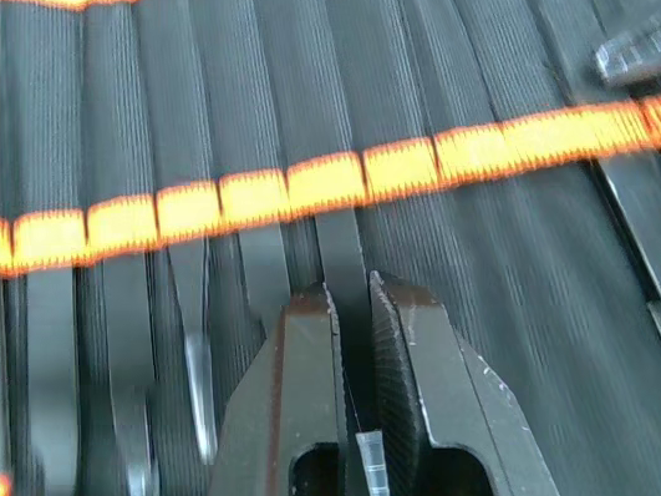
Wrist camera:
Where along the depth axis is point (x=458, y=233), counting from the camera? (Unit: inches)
4.0 inches
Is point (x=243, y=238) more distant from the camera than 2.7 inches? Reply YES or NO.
YES
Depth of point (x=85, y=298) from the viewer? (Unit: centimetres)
9.8 centimetres
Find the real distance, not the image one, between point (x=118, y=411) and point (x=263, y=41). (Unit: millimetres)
86 millimetres
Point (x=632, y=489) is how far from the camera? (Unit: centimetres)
9.0 centimetres
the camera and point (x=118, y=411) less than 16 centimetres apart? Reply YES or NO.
YES
